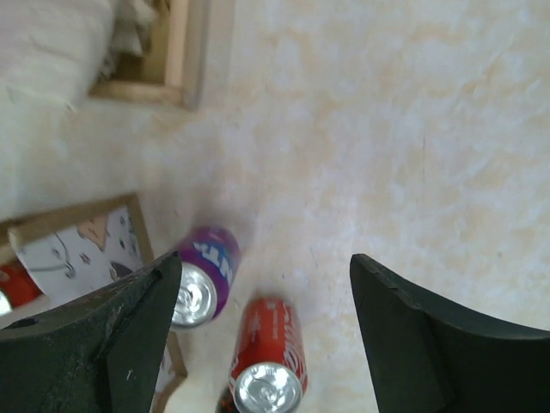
Of the red can seen at (271, 358) and point (366, 169), which one is farther from the camera? Format: JSON

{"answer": "point (366, 169)"}

How far apart are the purple can seen at (206, 275) and the red can seen at (271, 358) in real space, point to point, in centimetres? Format: JSON

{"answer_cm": 8.4}

Guess how far the purple can seen at (206, 275) is from the lens. Answer in centimetres. Format: JSON

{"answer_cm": 24.7}

How far from the camera would you say point (460, 211) is, in centimetres? Format: JSON

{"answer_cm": 35.5}

